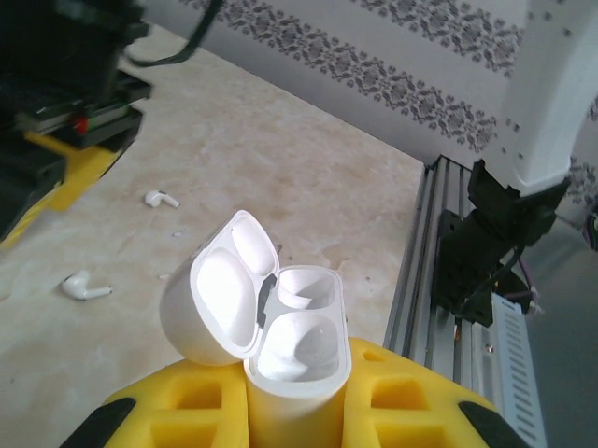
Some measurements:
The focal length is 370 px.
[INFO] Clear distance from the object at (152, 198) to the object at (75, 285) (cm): 9.4
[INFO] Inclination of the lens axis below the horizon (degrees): 38
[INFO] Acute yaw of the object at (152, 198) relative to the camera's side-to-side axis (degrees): 17
